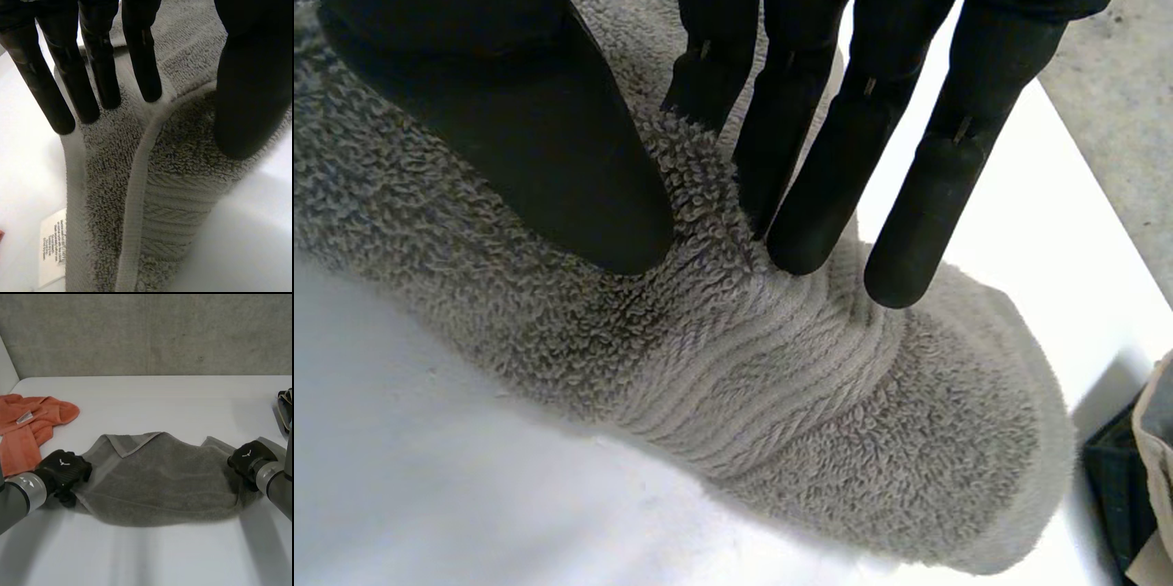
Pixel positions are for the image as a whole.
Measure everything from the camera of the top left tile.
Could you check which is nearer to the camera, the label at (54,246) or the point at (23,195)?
the label at (54,246)
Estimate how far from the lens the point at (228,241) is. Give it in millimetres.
approximately 121 mm
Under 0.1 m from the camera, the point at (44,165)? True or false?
false
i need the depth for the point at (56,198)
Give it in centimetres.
approximately 18.6 cm
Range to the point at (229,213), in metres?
approximately 0.129 m
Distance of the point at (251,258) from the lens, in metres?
approximately 0.115 m
